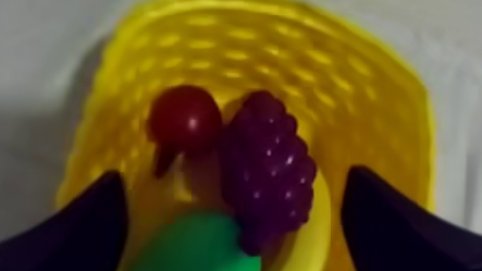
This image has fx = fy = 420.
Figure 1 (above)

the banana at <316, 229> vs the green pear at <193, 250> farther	banana
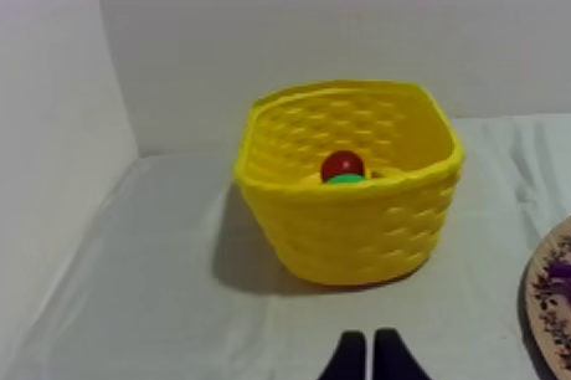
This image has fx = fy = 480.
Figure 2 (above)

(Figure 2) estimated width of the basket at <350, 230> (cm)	17.6
